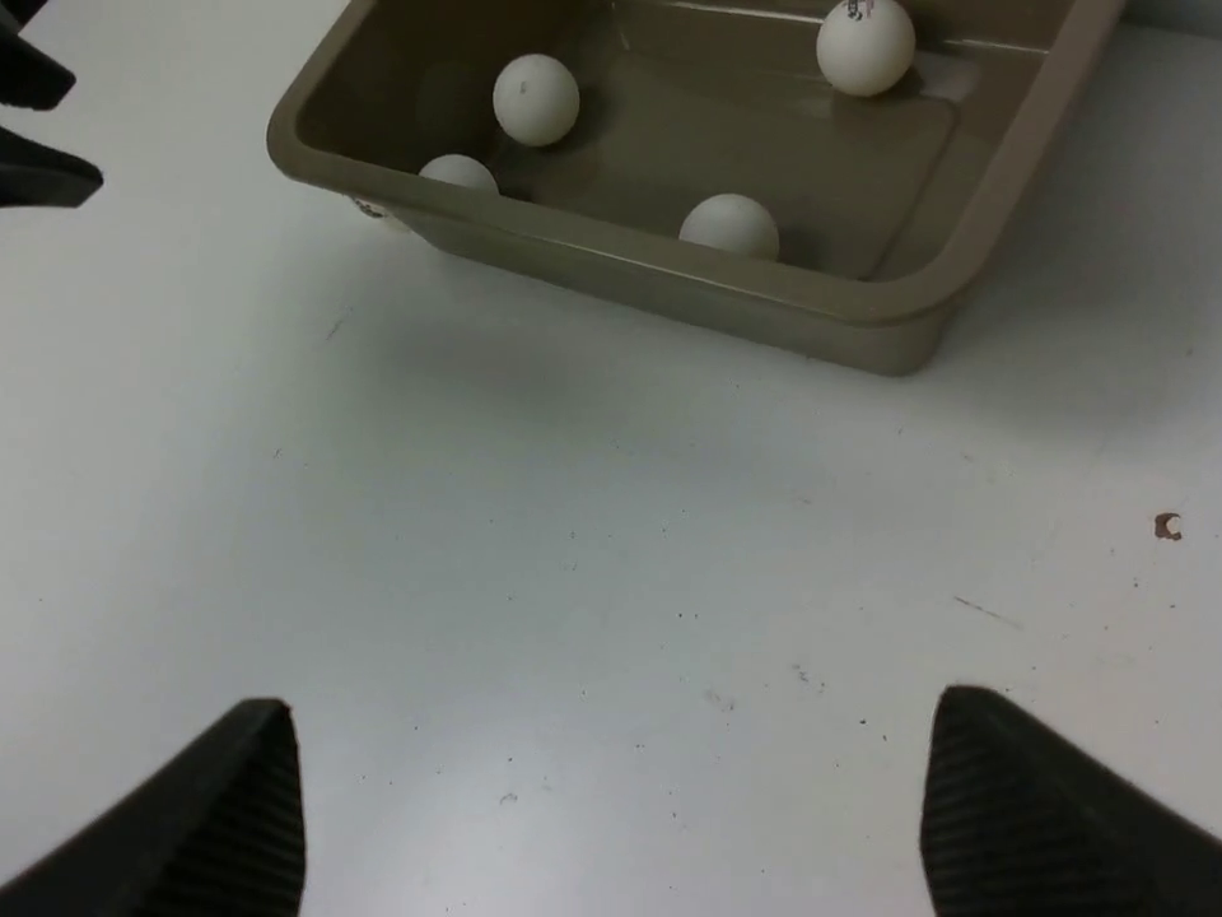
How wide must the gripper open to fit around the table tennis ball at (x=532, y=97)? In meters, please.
0.040 m
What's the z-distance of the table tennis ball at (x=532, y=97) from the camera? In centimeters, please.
53.1 cm
